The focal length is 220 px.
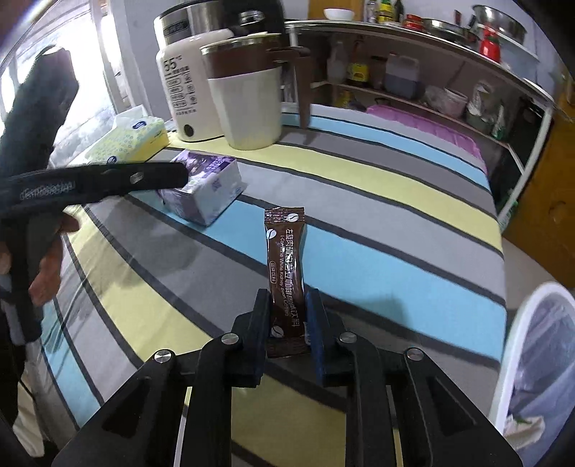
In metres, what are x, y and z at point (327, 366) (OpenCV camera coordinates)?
(0.014, 0.042, 0.064)

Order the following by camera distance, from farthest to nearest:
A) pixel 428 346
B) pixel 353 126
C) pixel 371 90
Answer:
pixel 371 90
pixel 353 126
pixel 428 346

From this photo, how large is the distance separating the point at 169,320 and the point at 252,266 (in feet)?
0.226

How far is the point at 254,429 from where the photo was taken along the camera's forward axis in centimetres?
8.4

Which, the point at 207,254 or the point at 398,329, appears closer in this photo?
the point at 398,329

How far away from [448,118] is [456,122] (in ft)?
0.187

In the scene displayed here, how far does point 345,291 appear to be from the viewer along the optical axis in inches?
5.14

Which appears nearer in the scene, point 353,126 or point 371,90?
point 353,126

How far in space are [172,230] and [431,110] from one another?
3.560 ft

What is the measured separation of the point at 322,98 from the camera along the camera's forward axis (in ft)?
3.297

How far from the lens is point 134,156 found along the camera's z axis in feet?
0.812

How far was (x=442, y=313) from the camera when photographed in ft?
0.367

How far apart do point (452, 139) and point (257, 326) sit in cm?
100.0

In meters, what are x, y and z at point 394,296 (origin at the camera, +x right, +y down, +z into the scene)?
(0.068, 0.034, 0.125)

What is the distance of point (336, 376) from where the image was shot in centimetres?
6.1

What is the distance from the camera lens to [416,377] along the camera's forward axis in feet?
0.172

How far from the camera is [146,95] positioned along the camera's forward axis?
852 millimetres

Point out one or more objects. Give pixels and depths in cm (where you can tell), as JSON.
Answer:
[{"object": "brown coffee sachet", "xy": [286, 262], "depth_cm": 13.0}, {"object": "striped table", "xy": [395, 230], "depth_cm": 15.6}, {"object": "white bin", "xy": [539, 359]}]
